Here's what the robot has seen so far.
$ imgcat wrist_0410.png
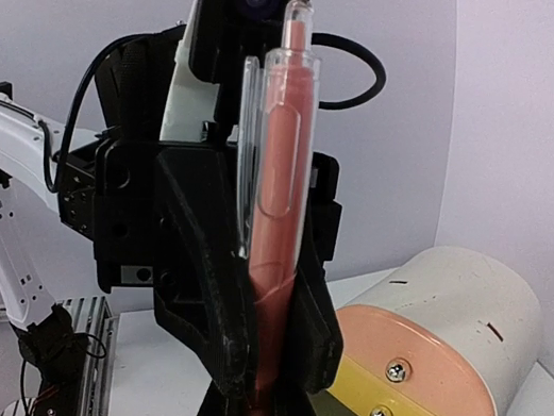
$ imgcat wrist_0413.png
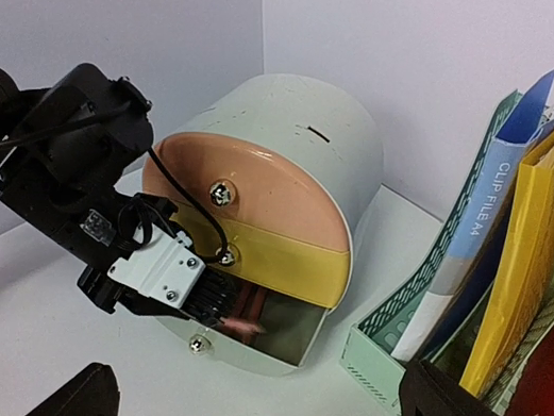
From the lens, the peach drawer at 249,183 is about 29.0 cm away.
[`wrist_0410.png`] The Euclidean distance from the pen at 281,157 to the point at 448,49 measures 73.8 cm.
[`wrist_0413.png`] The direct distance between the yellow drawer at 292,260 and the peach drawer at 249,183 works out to 8.1 cm.
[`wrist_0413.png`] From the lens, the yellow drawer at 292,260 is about 32.0 cm away.
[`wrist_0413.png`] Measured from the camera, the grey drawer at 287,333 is 33.0 cm away.
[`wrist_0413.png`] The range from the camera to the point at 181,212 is 33.0 cm.
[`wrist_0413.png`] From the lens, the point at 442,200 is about 58.6 cm away.
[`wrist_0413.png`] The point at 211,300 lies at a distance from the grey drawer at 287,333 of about 13.0 cm.
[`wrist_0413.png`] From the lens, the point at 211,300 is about 22.7 cm away.
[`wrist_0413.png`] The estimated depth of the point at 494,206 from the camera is 18.2 cm.
